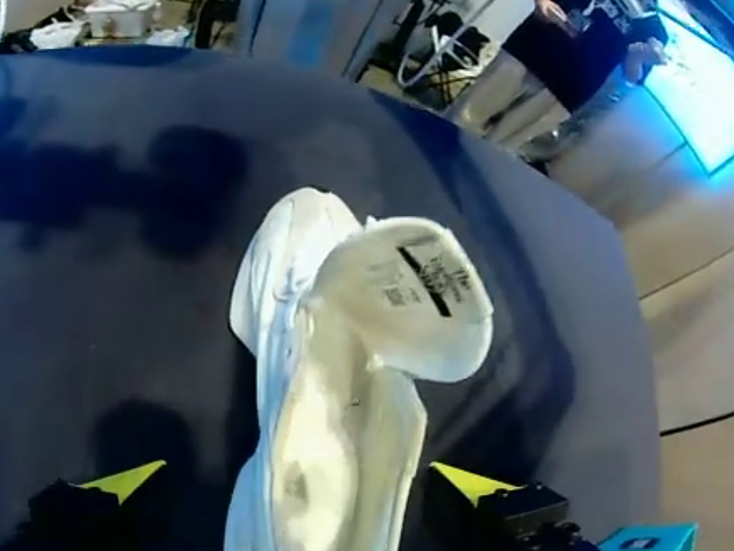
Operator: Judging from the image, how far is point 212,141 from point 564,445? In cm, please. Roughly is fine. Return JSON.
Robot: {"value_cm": 51}
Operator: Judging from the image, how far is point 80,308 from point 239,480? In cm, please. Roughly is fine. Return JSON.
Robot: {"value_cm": 17}
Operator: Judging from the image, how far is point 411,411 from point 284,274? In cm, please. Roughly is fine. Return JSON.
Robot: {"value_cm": 10}
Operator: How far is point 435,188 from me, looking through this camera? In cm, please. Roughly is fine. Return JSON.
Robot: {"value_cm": 43}
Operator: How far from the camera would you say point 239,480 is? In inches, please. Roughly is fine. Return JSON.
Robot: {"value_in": 8}
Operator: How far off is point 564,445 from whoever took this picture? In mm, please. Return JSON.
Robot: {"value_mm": 351}
